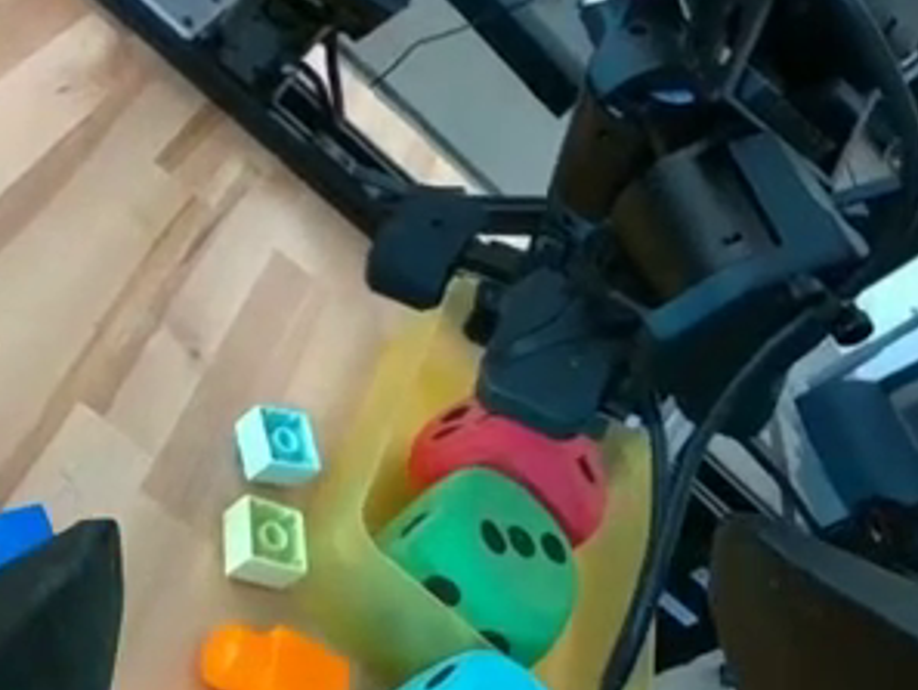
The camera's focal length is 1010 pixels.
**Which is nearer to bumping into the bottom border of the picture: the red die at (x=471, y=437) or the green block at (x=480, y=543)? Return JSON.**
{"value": "the green block"}

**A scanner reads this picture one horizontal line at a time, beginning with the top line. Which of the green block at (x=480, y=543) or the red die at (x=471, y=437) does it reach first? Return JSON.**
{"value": "the red die"}

